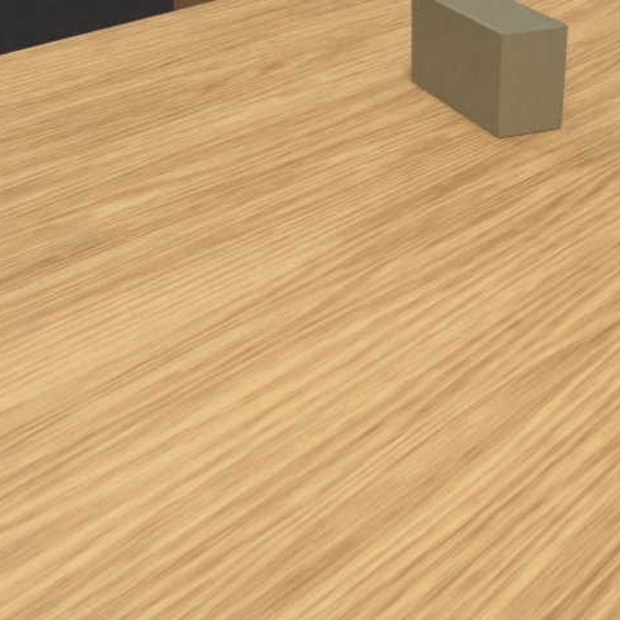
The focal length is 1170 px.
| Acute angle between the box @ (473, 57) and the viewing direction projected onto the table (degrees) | 19 |
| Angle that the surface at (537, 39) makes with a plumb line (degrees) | 0 |
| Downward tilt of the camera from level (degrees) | 28 |
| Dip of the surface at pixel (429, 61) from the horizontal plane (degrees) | 90 |
